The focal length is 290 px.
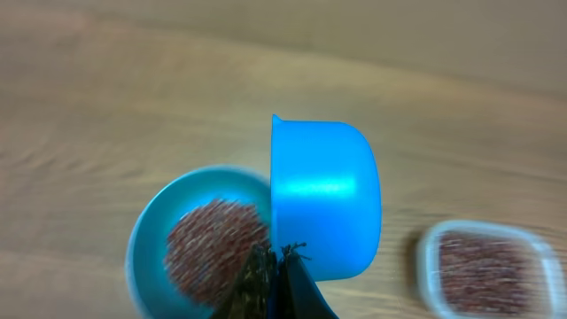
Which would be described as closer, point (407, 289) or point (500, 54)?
point (407, 289)

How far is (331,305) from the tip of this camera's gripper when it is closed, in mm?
317

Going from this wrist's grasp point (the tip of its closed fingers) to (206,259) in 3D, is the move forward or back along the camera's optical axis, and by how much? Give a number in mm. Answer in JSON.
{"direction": "forward", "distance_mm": 222}

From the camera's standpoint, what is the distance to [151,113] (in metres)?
0.424

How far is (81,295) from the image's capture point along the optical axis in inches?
13.27

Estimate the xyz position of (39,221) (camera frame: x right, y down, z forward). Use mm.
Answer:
(-303, 80, 358)

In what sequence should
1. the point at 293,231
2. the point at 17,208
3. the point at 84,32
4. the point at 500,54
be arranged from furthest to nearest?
the point at 500,54
the point at 84,32
the point at 17,208
the point at 293,231

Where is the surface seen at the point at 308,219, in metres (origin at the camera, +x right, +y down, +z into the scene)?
(0.009, 0.021, 0.097)

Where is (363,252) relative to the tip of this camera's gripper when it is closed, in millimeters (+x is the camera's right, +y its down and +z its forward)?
(30, -1, 7)

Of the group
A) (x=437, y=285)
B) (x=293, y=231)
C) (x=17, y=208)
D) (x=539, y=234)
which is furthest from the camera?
(x=539, y=234)

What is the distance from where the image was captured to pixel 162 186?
39.0cm

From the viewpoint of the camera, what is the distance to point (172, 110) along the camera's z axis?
0.429 metres

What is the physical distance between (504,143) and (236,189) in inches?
17.83

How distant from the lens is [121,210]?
37.4 centimetres

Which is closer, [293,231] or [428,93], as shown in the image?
[293,231]

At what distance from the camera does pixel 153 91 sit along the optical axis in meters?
0.436

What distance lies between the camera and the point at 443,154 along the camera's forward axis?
1.498ft

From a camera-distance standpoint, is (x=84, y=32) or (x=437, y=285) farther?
(x=84, y=32)

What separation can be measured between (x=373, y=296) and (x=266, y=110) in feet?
0.988

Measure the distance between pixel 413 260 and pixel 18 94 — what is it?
1.993 feet

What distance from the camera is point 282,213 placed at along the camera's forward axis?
96mm

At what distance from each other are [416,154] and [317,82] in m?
0.195

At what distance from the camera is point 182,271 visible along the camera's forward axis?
0.311 meters

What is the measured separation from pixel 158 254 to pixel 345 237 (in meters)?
0.271

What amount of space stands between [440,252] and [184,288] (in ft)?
1.007

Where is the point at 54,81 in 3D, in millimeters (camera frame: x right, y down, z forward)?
(-337, -115, 424)

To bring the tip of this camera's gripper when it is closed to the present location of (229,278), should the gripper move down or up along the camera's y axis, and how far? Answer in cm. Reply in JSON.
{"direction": "down", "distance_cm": 9.7}
